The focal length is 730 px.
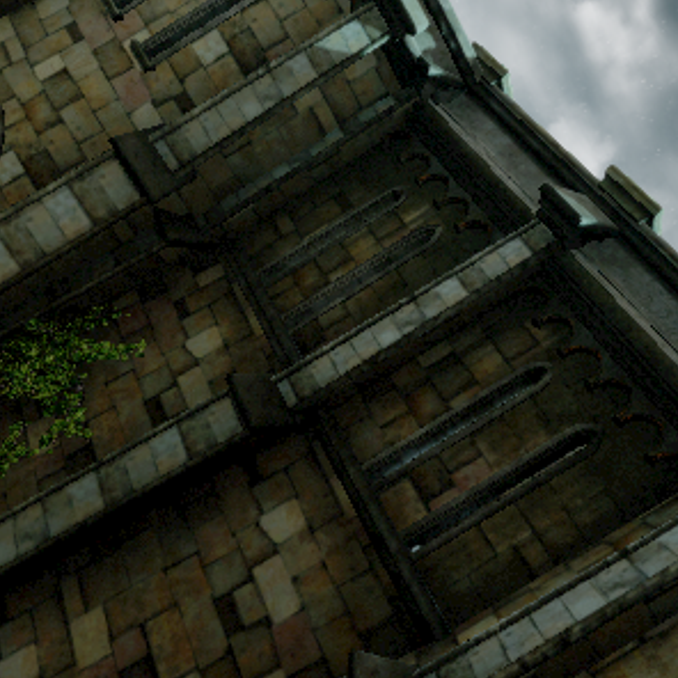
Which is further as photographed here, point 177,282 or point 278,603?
point 177,282

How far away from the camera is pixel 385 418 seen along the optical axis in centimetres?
900

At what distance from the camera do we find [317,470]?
8870mm

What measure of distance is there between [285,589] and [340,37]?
7.65 metres

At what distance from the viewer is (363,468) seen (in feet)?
28.6

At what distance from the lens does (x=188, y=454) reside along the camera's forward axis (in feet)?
29.0

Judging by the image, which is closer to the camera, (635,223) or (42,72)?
(635,223)

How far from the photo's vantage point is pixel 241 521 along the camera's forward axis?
28.7 feet

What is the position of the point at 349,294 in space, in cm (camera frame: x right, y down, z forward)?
(15, -60, 1014)

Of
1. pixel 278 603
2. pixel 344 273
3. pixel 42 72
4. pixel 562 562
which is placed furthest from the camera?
pixel 42 72

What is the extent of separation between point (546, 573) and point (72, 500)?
221 inches

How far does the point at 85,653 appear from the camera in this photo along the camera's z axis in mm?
8342

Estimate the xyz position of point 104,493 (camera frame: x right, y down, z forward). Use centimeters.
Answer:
(-283, 188, 886)

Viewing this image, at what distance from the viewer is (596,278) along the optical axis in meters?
8.64

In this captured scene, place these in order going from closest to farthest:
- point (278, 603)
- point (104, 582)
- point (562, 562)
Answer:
point (562, 562), point (278, 603), point (104, 582)

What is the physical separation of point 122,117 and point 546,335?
274 inches

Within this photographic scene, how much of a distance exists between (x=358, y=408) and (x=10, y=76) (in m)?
7.38

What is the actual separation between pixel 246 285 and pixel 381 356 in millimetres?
2777

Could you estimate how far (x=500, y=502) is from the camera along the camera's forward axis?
794 centimetres

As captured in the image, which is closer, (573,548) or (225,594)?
(573,548)

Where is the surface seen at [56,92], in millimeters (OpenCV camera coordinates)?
(-4199, -3644, 11151)

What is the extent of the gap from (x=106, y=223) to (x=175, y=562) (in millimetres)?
4907

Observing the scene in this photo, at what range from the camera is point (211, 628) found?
8.12 m
